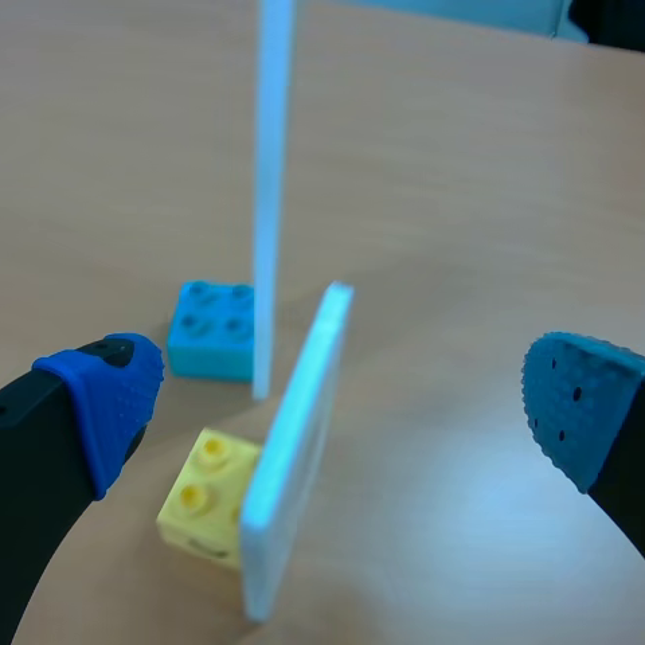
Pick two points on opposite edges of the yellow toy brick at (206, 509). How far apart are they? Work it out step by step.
Real size ≈ 3.5 cm
Endpoints: (194, 553), (228, 434)
Apparent size = sqrt((228 - 194)^2 + (553 - 434)^2) = 124 px
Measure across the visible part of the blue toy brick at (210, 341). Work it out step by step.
Real size ≈ 3.3 cm
Endpoints: (208, 378), (215, 283)
Apparent size = sqrt((215 - 208)^2 + (378 - 283)^2) = 95 px
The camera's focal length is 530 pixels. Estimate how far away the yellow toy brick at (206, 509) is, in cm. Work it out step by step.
Depth = focal length * real size / apparent size = 530 * 3.5 / 124 = 15.0 cm
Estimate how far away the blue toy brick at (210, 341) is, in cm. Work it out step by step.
Depth = focal length * real size / apparent size = 530 * 3.3 / 95 = 18.4 cm
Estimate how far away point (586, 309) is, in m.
0.234
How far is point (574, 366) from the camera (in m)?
0.101
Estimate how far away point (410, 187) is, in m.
0.278
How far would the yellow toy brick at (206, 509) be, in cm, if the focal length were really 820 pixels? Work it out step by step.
Depth = focal length * real size / apparent size = 820 * 3.5 / 124 = 23.1 cm
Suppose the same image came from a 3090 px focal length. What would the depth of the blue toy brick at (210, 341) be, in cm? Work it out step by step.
Depth = focal length * real size / apparent size = 3090 * 3.3 / 95 = 107.3 cm
